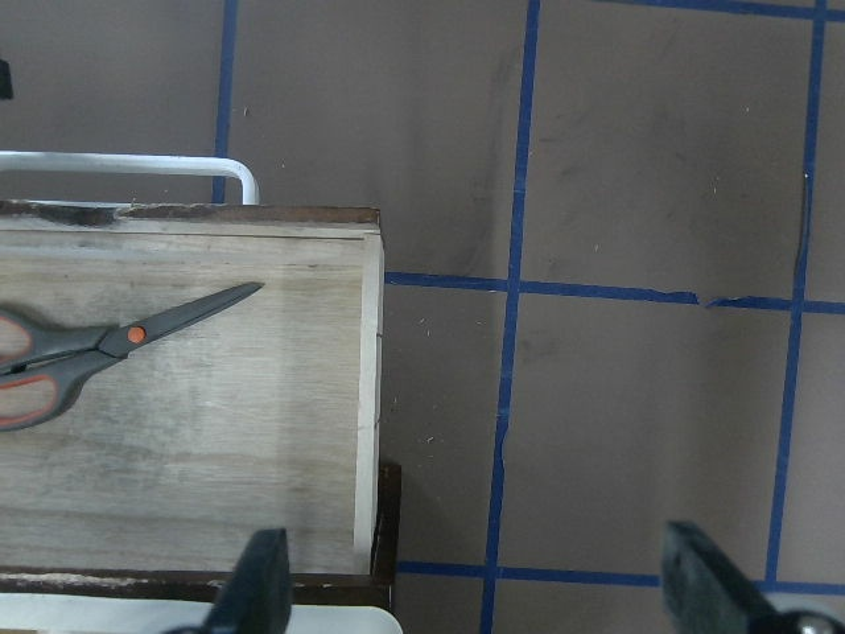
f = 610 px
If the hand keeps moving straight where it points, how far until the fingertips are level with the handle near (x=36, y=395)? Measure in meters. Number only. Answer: 0.214
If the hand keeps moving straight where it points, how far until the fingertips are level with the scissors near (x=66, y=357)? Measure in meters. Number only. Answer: 0.211
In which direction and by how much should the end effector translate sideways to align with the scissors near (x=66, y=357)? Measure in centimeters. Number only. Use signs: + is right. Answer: -23.1
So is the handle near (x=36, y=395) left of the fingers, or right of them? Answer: left
